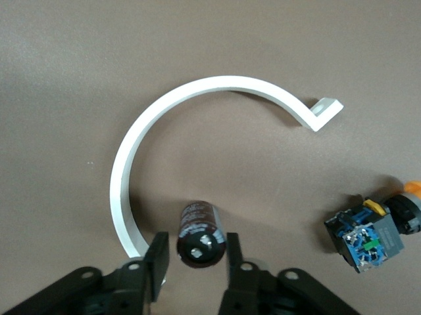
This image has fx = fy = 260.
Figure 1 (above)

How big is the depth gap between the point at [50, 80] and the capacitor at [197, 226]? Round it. 0.03 m
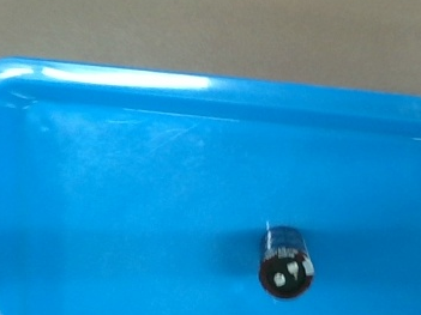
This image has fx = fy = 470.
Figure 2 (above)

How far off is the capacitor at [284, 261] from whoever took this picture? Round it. 0.25 m
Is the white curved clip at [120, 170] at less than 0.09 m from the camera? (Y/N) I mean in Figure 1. N
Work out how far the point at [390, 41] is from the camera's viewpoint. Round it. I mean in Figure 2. 0.27 m
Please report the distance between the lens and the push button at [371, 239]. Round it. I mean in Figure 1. 0.17 m
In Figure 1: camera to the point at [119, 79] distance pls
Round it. 0.18 m
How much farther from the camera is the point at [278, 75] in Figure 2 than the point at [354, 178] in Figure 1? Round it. 0.08 m
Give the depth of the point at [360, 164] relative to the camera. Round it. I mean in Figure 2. 0.28 m
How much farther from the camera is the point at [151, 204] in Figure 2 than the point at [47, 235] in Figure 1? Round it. 0.11 m
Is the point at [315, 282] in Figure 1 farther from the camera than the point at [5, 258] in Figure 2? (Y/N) N
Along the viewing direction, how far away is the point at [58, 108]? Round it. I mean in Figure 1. 0.18 m
